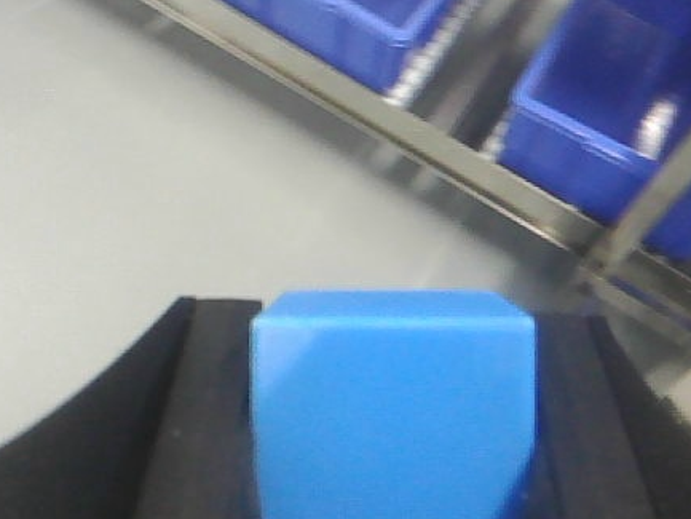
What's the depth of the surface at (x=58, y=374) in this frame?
roughly 1.20 m

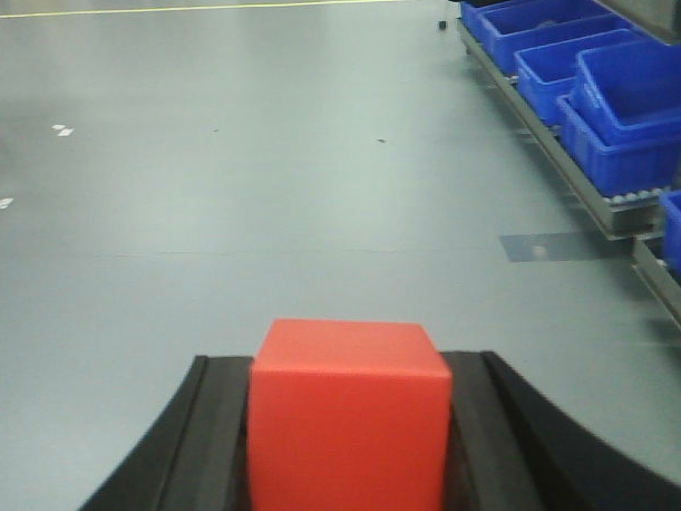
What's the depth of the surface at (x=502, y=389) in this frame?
roughly 0.10 m

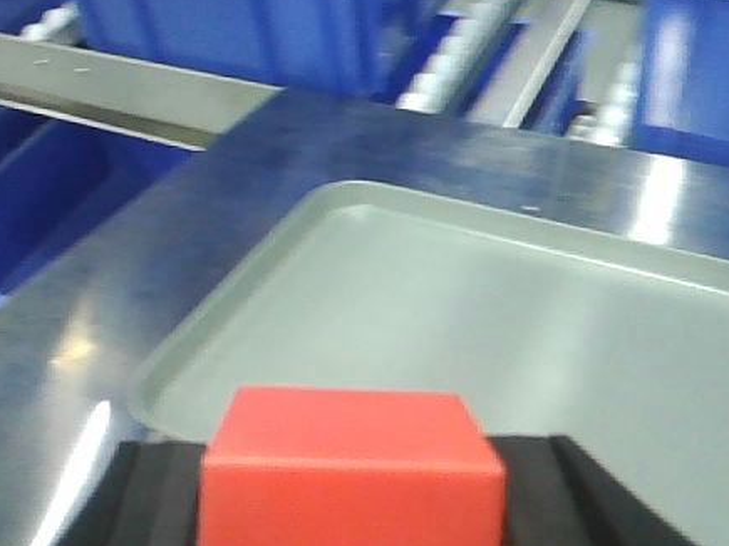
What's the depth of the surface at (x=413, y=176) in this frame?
roughly 0.57 m

